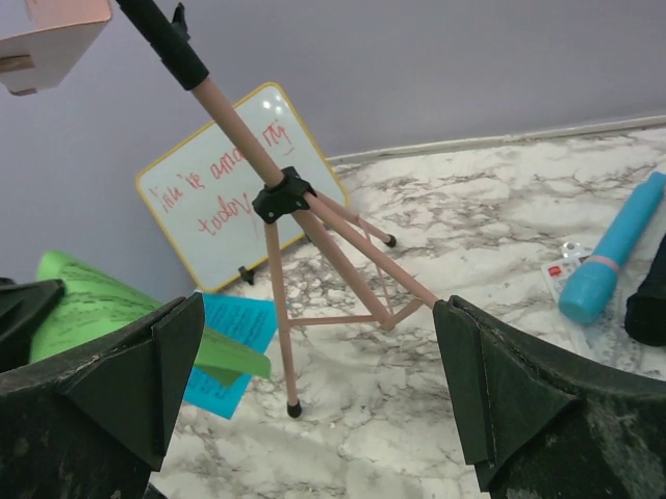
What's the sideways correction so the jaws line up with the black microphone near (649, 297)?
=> 0.308 m right
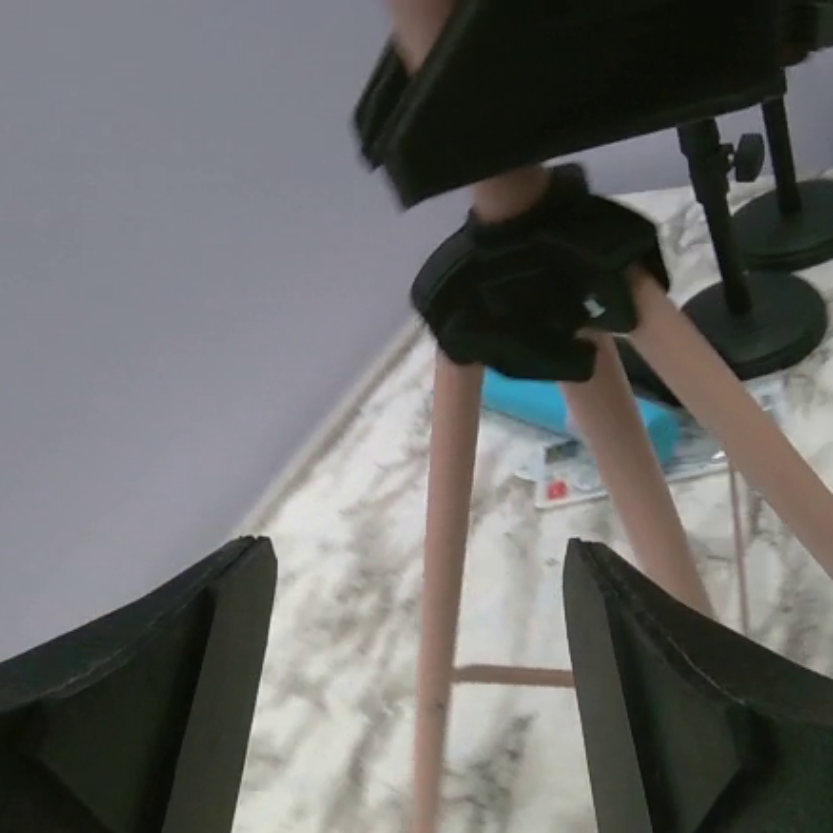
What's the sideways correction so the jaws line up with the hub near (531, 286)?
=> 0.025 m right
